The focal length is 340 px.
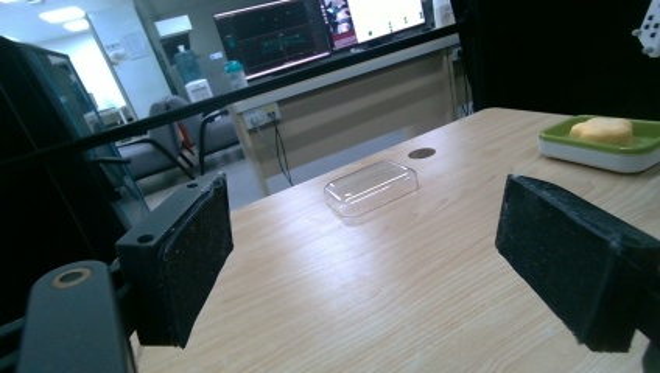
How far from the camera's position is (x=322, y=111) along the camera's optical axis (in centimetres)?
140.0

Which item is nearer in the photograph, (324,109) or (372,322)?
(372,322)

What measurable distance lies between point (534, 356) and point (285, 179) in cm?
127.3

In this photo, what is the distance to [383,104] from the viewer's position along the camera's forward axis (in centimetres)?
147.8

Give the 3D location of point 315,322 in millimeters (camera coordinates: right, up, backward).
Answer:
(-15, -132, -327)

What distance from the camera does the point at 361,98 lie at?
4.703 ft

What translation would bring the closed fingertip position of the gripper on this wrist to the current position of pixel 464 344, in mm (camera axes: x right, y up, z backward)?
(95, -121, -150)

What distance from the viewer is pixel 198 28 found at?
138.26 inches

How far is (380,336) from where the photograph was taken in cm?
29.0

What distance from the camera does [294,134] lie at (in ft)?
4.596

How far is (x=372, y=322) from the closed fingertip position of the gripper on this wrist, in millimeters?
231

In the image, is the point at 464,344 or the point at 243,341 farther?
the point at 243,341

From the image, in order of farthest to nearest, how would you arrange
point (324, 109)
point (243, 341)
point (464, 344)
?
point (324, 109) > point (243, 341) > point (464, 344)

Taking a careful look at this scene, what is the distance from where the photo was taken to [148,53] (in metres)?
3.527

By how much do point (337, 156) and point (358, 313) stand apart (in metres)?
1.207

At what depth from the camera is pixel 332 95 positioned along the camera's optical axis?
4.548 ft

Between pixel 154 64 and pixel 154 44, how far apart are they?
0.202m

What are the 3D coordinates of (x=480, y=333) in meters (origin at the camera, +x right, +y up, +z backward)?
(0.119, -0.117, -0.267)

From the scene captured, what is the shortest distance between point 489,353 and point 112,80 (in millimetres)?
4254

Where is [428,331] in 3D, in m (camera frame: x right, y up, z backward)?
(0.082, -0.121, -0.281)

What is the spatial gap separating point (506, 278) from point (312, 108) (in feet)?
3.837

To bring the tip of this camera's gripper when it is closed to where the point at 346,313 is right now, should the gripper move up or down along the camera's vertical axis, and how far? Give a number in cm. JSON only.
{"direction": "down", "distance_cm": 12.0}

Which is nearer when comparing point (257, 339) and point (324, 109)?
point (257, 339)

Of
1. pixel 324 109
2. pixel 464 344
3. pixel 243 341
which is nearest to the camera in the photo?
pixel 464 344

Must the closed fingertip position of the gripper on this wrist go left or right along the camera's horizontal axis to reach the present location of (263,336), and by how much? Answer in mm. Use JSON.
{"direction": "left", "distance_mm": 74}

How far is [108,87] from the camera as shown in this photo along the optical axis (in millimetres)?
3525

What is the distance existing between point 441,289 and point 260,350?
0.178 metres
